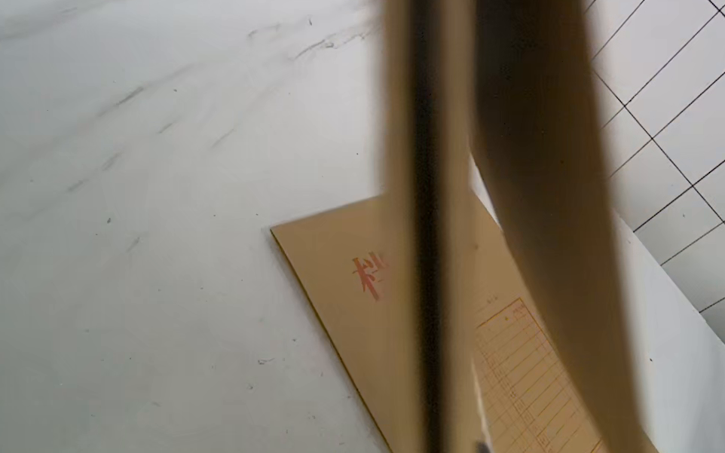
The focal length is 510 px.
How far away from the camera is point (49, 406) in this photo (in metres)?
0.297

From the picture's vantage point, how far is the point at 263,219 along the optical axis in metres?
0.416

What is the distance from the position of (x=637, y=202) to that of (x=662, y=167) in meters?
0.061

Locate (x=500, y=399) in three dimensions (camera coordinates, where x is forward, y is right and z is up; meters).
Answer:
(0.420, 0.117, -0.132)

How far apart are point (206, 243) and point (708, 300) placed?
2.181 ft

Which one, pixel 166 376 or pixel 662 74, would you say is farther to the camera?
pixel 662 74

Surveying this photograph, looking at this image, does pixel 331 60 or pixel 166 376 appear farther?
pixel 331 60

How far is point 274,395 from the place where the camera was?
1.141 ft

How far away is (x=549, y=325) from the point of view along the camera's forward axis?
91 millimetres

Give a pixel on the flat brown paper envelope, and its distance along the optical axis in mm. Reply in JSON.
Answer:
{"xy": [340, 274], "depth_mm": 417}

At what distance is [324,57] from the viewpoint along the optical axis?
1.853 feet

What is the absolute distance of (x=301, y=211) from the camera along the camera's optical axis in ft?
1.431

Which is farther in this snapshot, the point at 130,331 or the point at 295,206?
the point at 295,206

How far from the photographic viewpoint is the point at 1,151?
1.175 ft

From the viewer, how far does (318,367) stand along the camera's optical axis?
370 millimetres

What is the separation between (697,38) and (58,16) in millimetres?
687

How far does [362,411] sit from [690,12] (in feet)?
1.965

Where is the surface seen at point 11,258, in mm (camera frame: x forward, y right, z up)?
(326, -196, -14)

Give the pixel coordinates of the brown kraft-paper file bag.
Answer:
(445, 195)
